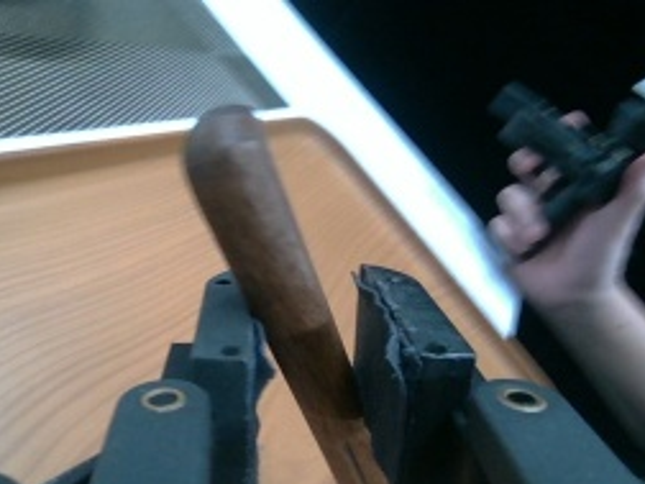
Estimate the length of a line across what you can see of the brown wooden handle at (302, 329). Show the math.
Physical size ~ 1.2 cm
Opposite edges: (269, 342), (332, 319)
Size in pixels = sqrt((332 - 269)**2 + (342 - 319)**2) = 67 px
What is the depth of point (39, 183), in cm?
17.8
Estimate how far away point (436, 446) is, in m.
0.081
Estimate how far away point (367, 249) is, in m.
0.325
